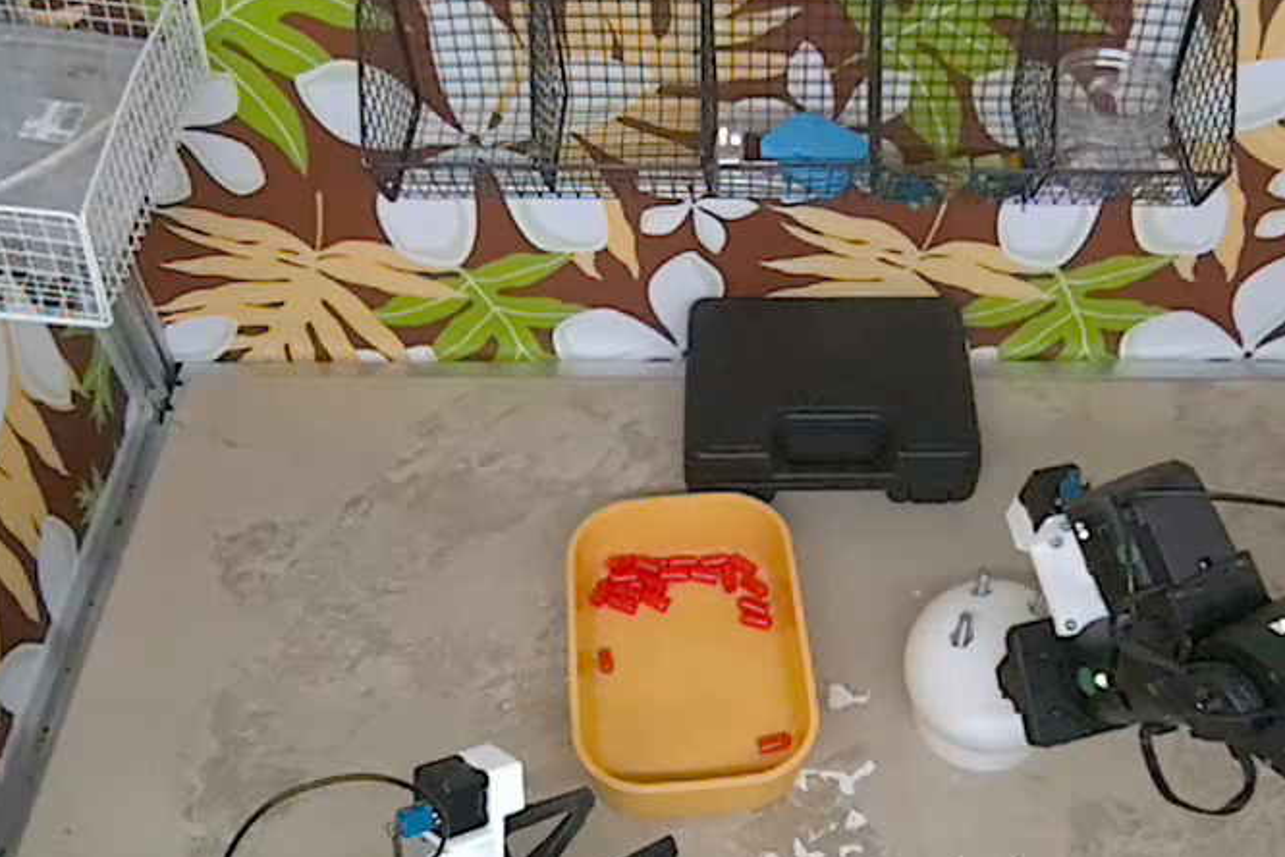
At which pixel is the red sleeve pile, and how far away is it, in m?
(641, 580), 1.081 m
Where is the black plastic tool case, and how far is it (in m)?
(784, 390), 1.162 m
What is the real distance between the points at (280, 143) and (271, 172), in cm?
3.1
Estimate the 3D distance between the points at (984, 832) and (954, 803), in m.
0.029
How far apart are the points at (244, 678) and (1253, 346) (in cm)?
88.9
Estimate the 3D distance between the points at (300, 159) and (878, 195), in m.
0.465
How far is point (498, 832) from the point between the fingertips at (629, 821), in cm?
10.9
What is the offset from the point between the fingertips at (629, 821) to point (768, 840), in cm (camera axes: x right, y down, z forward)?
7.9, 4.7, 15.8
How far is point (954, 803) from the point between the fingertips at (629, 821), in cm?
27.4
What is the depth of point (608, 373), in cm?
125.1
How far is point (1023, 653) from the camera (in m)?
0.757
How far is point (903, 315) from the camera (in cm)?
119.6
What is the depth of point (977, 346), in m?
1.250
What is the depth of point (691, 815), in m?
0.960
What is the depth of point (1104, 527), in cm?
67.3
